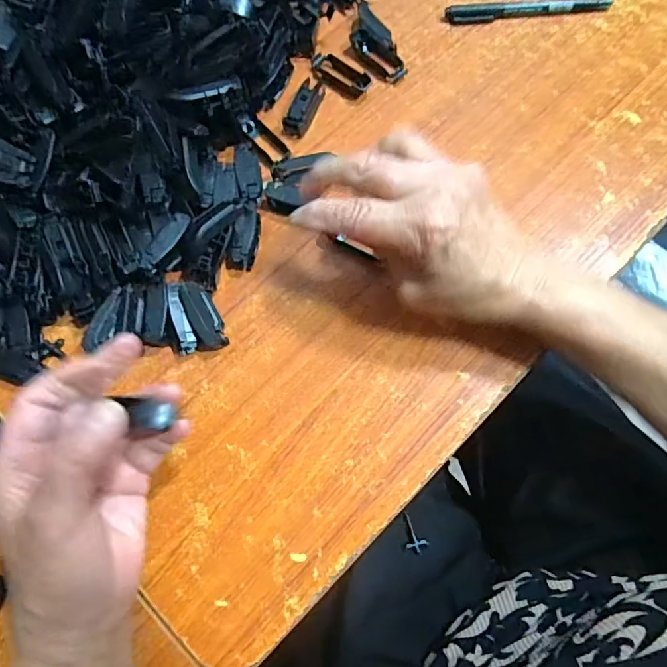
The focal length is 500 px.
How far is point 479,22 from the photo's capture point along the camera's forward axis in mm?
439

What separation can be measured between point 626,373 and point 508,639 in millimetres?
181

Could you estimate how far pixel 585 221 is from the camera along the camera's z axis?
36.8cm

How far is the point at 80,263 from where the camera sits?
1.183ft

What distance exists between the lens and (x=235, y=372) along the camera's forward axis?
35.2 cm

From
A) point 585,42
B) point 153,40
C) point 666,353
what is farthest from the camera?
point 585,42

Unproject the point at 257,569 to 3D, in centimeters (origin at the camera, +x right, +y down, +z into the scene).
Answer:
(-4.6, 14.5, 30.5)

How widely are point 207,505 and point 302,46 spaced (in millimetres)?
368

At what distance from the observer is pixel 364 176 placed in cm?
28.3

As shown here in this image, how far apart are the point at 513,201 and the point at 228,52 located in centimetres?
23.8

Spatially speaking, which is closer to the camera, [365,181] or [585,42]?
[365,181]

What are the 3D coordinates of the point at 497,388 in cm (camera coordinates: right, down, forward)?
(11.1, 3.7, 33.1)

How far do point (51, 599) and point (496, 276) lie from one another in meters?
0.277

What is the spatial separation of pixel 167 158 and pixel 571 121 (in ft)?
1.011

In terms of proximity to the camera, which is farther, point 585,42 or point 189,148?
point 585,42

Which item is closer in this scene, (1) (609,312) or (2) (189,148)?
(1) (609,312)

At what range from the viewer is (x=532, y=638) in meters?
0.286

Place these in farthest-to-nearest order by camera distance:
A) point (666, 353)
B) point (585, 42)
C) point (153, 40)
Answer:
point (585, 42), point (153, 40), point (666, 353)

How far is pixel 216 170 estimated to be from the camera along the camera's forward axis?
0.393 metres

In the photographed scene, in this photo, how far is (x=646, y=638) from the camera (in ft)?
0.705

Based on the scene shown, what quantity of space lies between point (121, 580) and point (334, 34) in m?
0.440

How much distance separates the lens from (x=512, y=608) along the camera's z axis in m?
0.313

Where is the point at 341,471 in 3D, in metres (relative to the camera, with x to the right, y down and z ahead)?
(0.005, 0.090, 0.321)
